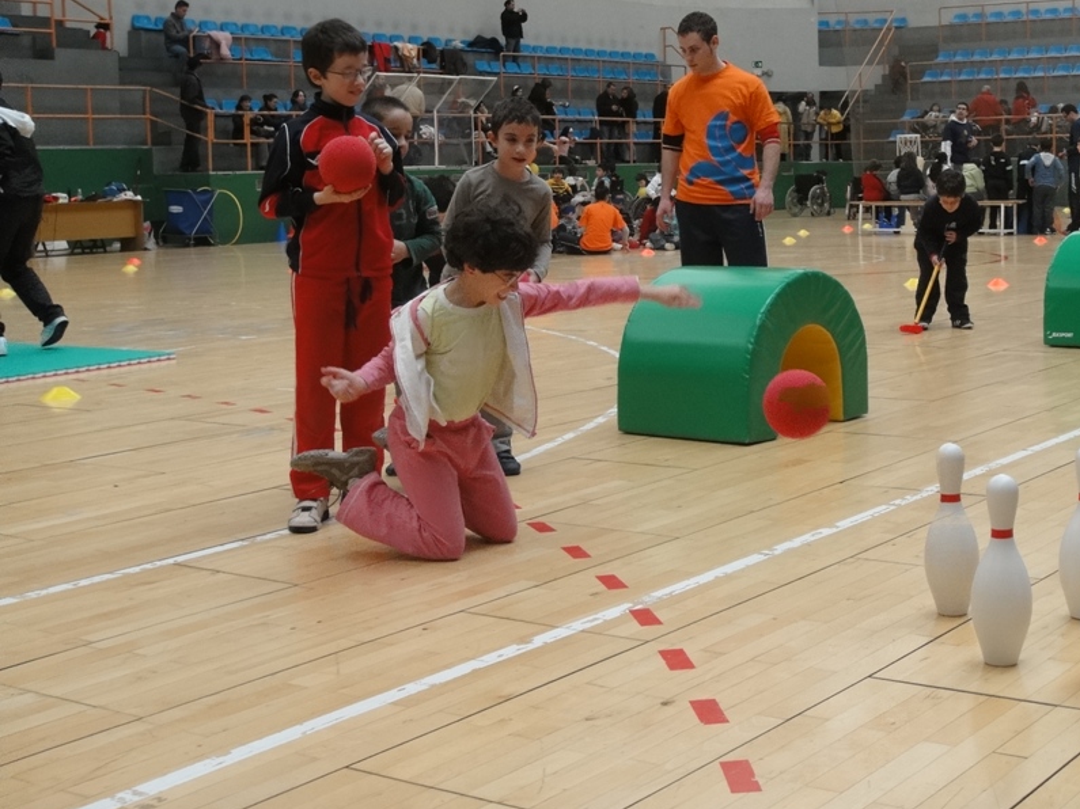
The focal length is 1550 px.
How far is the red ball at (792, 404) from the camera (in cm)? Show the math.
Opposite edges: (796, 369), (796, 439)
Real size ≈ 29.7 cm
Size in pixels = 439 − 369 = 70 px
Depth = focal length × real size / size in pixels = 1550 × 29.7 / 70 = 657.6 cm
